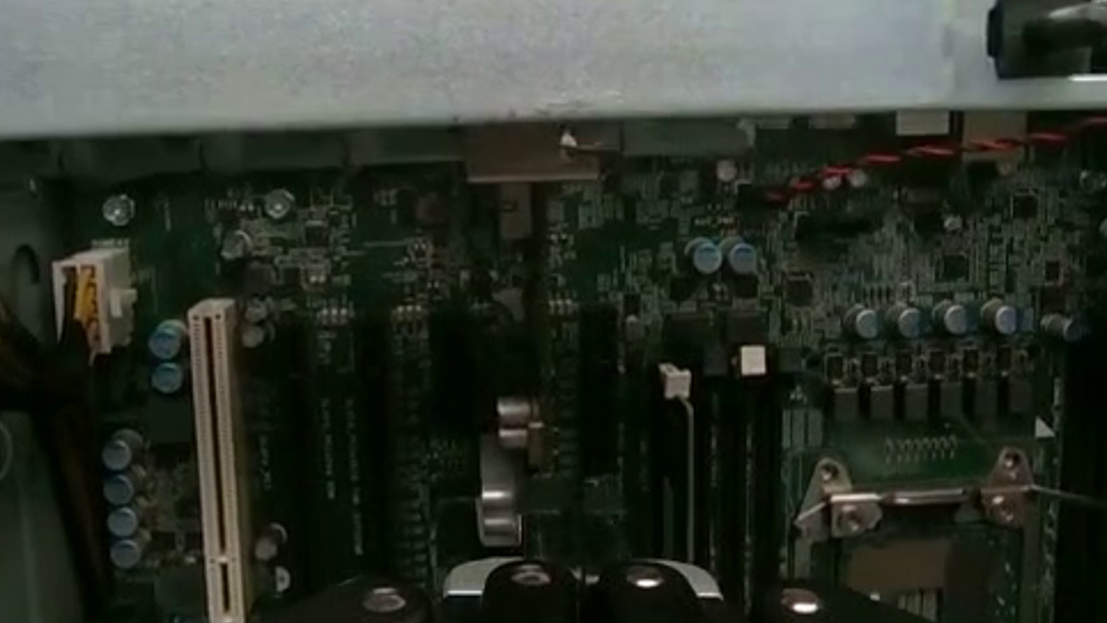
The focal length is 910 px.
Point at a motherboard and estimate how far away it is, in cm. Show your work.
Position in the image: (759, 352)
Opposite edges: (107, 388), (1060, 385)
Span in pixels = sqrt((1060 - 107)^2 + (388 - 385)^2) = 953 px
True span: about 27.1 cm
Distance from the camera = focal length * true span / span in pixels = 910 * 27.1 / 953 = 25.9 cm
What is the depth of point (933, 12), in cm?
9.6
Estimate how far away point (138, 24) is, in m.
0.09
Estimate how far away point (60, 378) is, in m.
0.18
